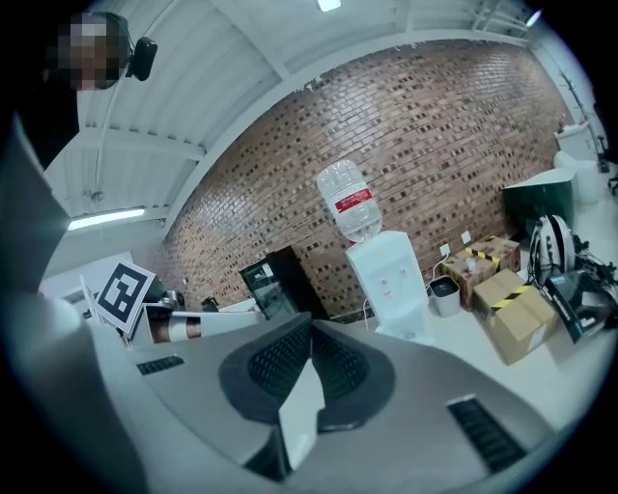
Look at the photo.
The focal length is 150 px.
camera-to-point at (205, 201) distance:
1.65 meters
depth reading for the point at (271, 155):
1.25 meters
the point at (200, 136) z-depth:
1.35 meters
